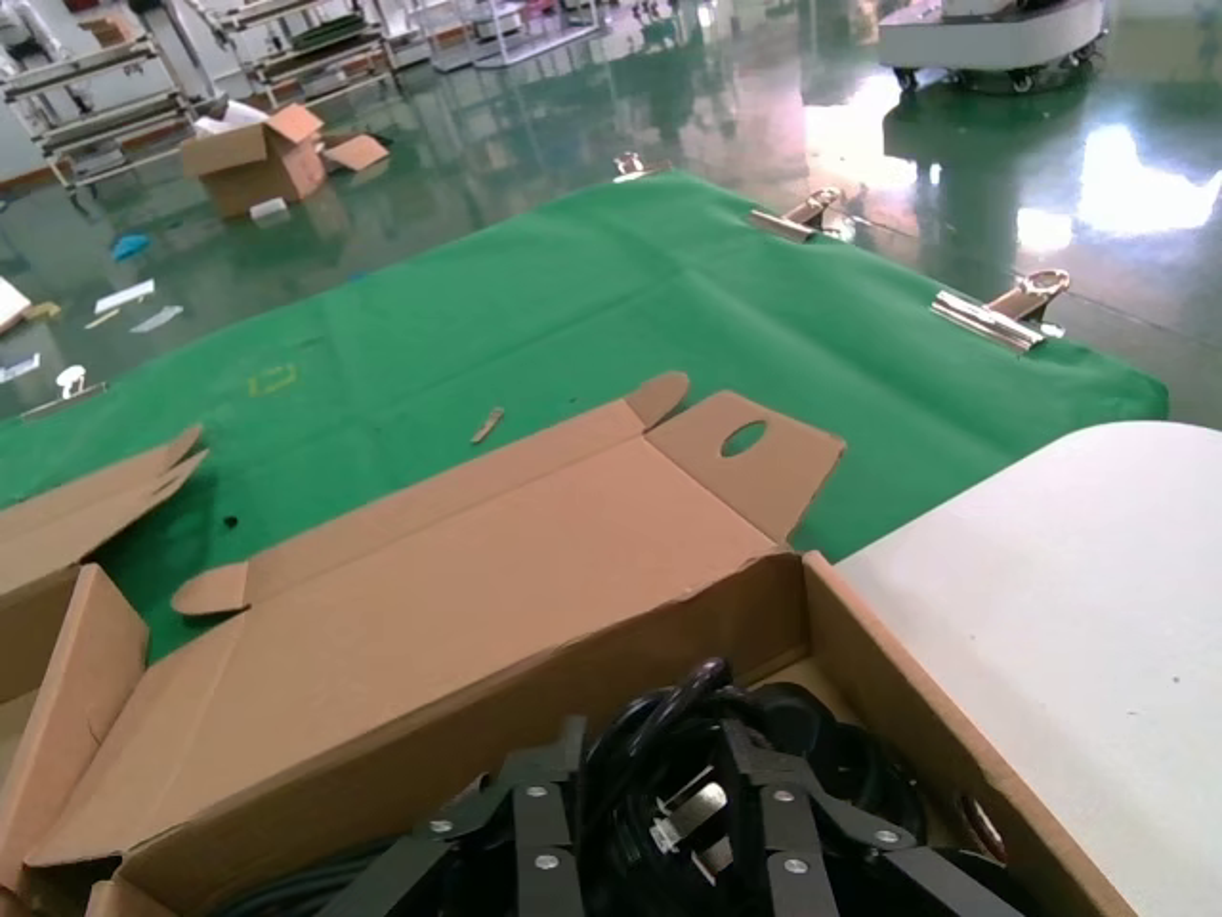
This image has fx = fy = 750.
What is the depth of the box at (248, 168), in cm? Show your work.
Physical size ~ 61.5 cm
Edges: (205, 183), (317, 145)
Size in pixels = sqrt((317 - 205)**2 + (183 - 145)**2) = 118 px
Distance from the camera = focal length * physical size / size in pixels = 750 * 61.5 / 118 = 390.9 cm
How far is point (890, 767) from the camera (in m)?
0.214
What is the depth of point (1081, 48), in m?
2.801
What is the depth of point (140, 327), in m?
3.083
